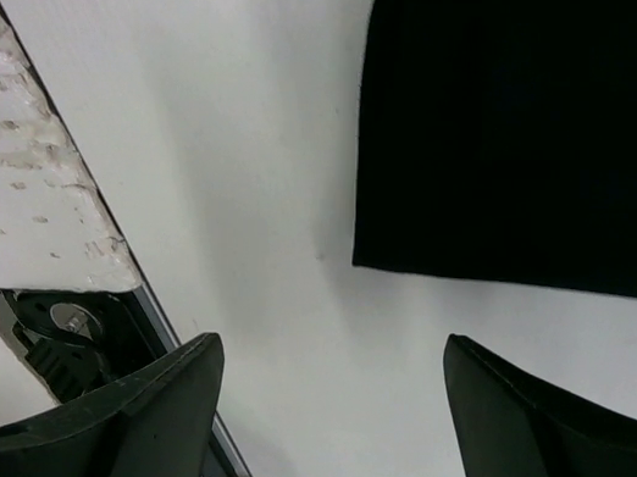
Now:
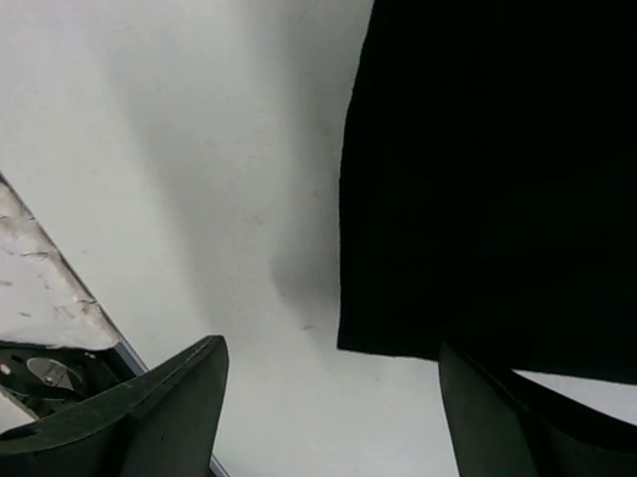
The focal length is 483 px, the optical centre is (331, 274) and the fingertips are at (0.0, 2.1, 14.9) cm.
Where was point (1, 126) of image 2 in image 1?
[60, 52]
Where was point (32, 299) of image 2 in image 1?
[65, 236]
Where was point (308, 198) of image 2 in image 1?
[332, 116]
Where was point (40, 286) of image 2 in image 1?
[75, 220]
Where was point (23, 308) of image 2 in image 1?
[55, 247]
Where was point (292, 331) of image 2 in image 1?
[308, 264]
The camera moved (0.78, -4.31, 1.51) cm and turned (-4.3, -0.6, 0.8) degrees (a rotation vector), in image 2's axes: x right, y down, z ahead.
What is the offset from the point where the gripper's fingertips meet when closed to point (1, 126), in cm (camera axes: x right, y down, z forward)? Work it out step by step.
Match in image 1: (60, 52)
Lens distortion: small
Without the rotation = (60, 52) rotated by (4.3, 0.6, -0.8) degrees = (53, 12)
Parallax in y = 12 − 126 = -114 px
Pixels from centre = 12 − 274 = -262 px
Depth = (focal length × move down − pixels from centre × move ahead) ÷ parallax = (483 × (-4.31) − (-262) × 1.51) ÷ (-114) = (-2081.73 − (-395.62)) ÷ (-114) = -1686.11 ÷ (-114) = 14.8 cm
Right of the camera ≈ -10.3 cm
Down from the camera ≈ -4.6 cm
Offset = (right, down, depth) − fingertips = (-10.3, -4.6, 14.8) − (0.0, 2.1, 14.9) = (-10.3, -6.7, -0.1) cm
Between the fingers? no
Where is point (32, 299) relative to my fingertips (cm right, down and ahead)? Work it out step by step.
Match in image 1: (65, 236)
Lens distortion: small
Without the rotation = (65, 236) rotated by (4.3, 0.6, -0.8) degrees = (69, 203)
Parallax in y = 203 − 299 = -96 px
Pixels from centre = 203 − 274 = -71 px
Depth = (focal length × move down − pixels from centre × move ahead) ÷ parallax = (483 × (-4.31) − (-71) × 1.51) ÷ (-96) = (-2081.73 − (-107.21)) ÷ (-96) = -1974.52 ÷ (-96) = 20.6 cm
Right of the camera ≈ -13.0 cm
Down from the camera ≈ 1.1 cm
Offset = (right, down, depth) − fingertips = (-13.0, 1.1, 20.6) − (0.0, 2.1, 14.9) = (-13.0, -1.0, 5.7) cm
Between the fingers? no
